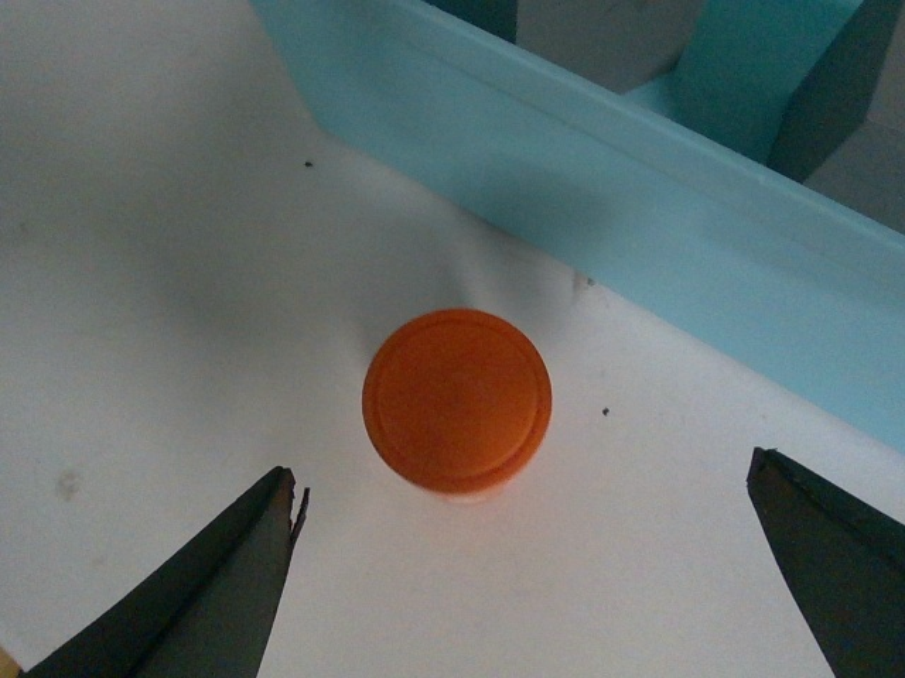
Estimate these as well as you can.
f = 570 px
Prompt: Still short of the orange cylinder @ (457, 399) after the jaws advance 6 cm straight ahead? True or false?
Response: False

